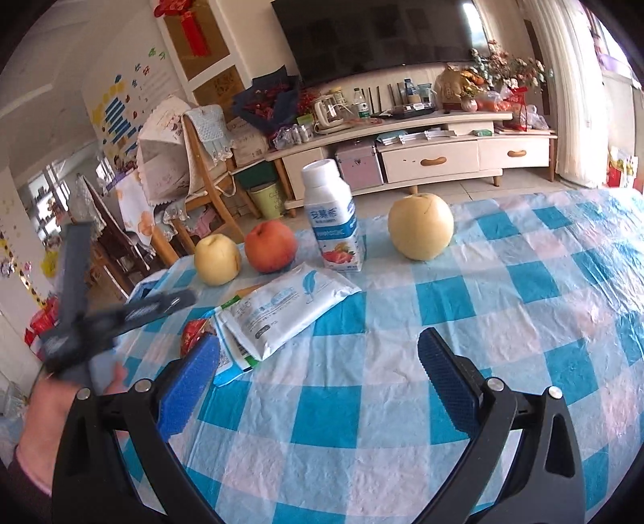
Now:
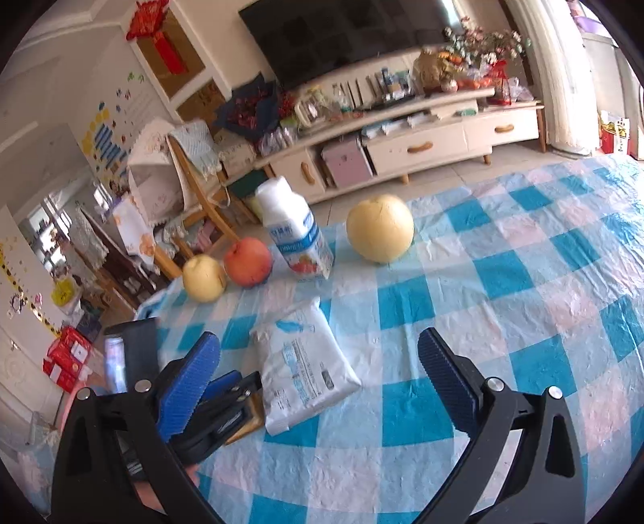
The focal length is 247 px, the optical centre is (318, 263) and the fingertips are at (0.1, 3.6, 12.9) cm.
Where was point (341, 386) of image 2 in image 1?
[384, 381]
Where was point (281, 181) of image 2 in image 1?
[329, 163]
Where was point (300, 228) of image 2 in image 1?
[344, 213]
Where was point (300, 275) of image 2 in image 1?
[331, 264]
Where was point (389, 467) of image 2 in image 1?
[438, 465]
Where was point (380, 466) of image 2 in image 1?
[429, 464]
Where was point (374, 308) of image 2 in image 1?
[414, 304]
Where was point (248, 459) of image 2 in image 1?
[270, 462]
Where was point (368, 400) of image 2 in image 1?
[414, 396]
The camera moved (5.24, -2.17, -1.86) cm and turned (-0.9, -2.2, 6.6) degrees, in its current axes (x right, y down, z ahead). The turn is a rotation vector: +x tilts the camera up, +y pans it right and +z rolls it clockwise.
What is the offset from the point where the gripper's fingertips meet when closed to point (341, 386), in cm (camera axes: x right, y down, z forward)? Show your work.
Same point in image 1: (384, 381)
Lens distortion: too large to triangulate
Depth ≈ 19.7 cm
Right of the camera ≈ 2.0 cm
Down from the camera ≈ 10.8 cm
From the fingertips = (right, down, depth) - fingertips = (2.0, 10.8, 19.7) - (0.1, 3.6, 12.9) = (1.9, 7.2, 6.8) cm
Between the fingers? no
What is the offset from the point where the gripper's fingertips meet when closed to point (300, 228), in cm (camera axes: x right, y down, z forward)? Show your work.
Same point in image 1: (344, 213)
Lens distortion: small
Without the rotation = (344, 213) rotated by (0.9, 2.2, -6.6) degrees = (348, 205)
Disparity in x = 348 - 300 = 48 px
Pixels from centre = 348 - 318 = 30 px
Depth = (focal length × move right - pixels from centre × move ahead) / disparity = (247 × 5.24 - 30 × (-1.86)) / 48 = (1294.28 - (-55.8)) / 48 = 1350.08 / 48 = 28.1 cm
Right of the camera = (x - centre x) × depth / focal length = (300 - 318) × 28.1 / 247 = -2.0 cm
Down from the camera = (y - centre y) × depth / focal length = (228 - 263) × 28.1 / 247 = -4.0 cm
From the fingertips = (right, down, depth) - fingertips = (-2.0, -4.0, 28.1) - (0.1, 3.6, 12.9) = (-2.1, -7.6, 15.2) cm
Between the fingers? no
